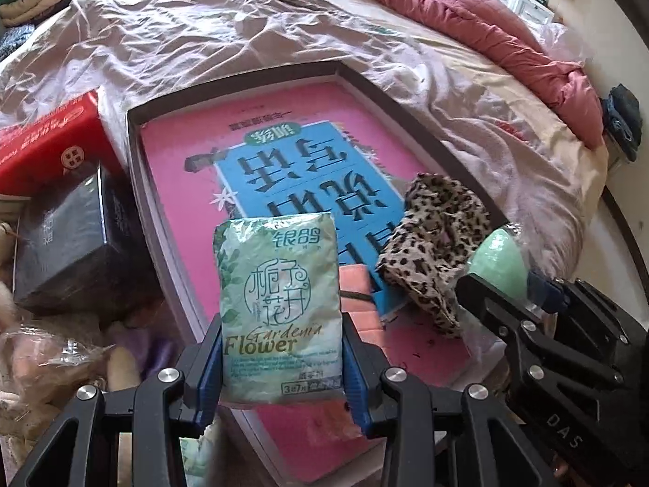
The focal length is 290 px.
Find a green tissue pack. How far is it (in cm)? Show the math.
Location: (280, 307)
Opposite edges: (219, 314), (340, 308)
Apparent size = sqrt((340 - 219)^2 + (314 - 308)^2) = 121 px
Real size: about 4.4 cm
Depth = focal length * real size / apparent size = 290 * 4.4 / 121 = 10.5 cm
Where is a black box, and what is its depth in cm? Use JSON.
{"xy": [68, 243], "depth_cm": 11.2}
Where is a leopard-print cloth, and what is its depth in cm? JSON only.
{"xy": [435, 238], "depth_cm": 16.0}
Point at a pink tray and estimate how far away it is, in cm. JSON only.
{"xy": [240, 94], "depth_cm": 24.1}
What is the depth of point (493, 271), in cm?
12.1
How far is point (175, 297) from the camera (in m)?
0.13
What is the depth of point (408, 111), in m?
0.21
